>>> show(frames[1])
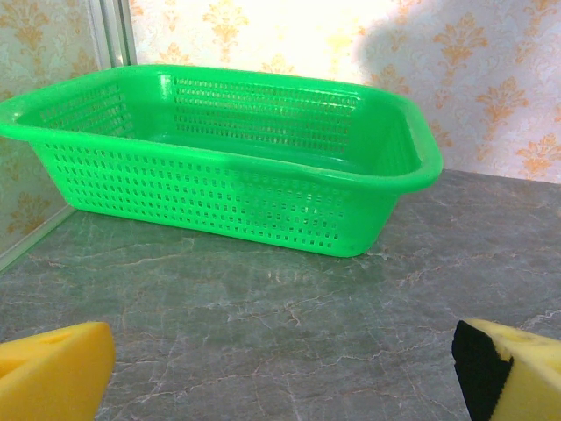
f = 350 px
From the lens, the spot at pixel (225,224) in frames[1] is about 292mm away.
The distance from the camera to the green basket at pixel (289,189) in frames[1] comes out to 245mm.
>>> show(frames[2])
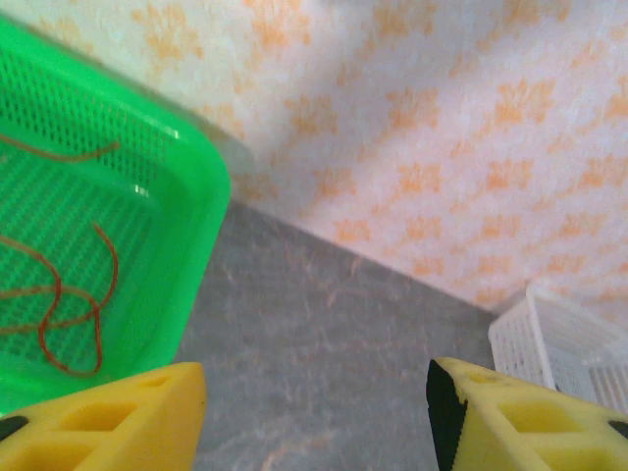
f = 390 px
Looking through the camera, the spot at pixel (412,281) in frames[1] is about 283mm away.
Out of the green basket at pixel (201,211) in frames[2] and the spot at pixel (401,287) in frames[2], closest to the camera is the green basket at pixel (201,211) in frames[2].
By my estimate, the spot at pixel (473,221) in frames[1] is 368mm from the camera.
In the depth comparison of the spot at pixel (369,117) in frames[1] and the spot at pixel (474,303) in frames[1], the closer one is the spot at pixel (474,303) in frames[1].
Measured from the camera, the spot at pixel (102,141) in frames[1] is 247mm away.
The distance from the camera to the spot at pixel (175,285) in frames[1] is 263mm.
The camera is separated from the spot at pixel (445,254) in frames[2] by 546mm.
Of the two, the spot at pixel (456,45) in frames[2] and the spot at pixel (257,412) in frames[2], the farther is the spot at pixel (257,412) in frames[2].
